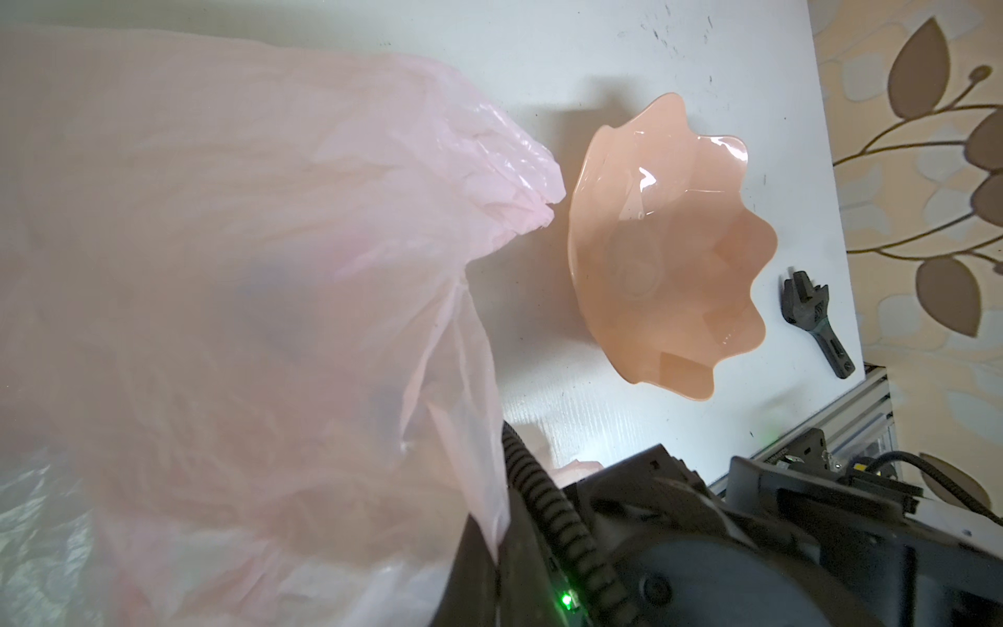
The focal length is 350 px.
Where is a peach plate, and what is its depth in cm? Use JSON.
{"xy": [670, 249], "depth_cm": 38.3}
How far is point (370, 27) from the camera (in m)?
0.27
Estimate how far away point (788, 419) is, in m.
0.46
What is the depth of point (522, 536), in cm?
7.6
